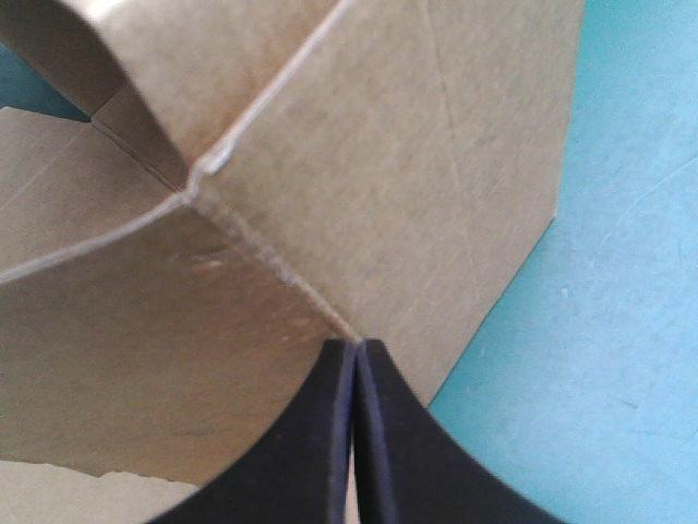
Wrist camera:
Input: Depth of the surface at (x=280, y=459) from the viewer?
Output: around 74 mm
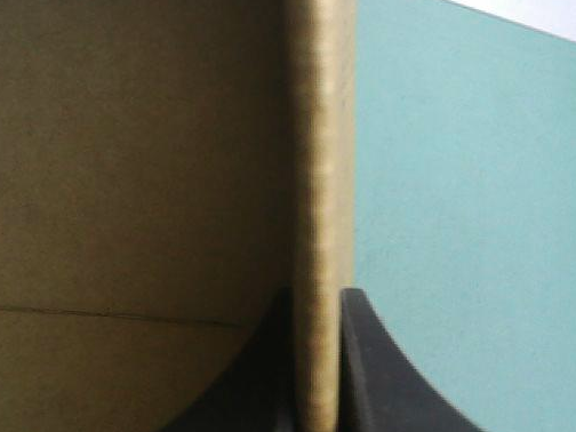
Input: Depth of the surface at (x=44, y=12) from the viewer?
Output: around 150 mm
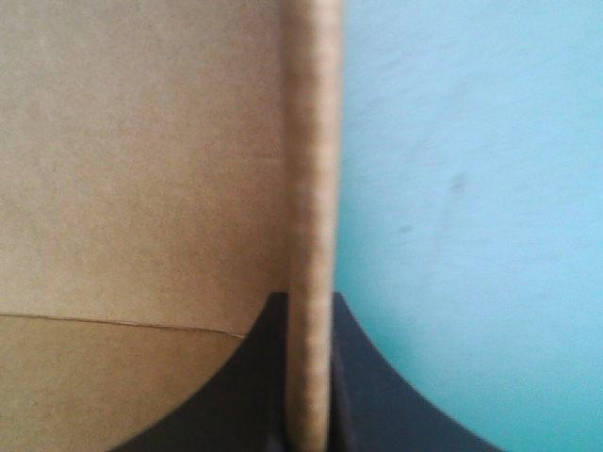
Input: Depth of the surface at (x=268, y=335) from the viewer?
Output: around 94 mm
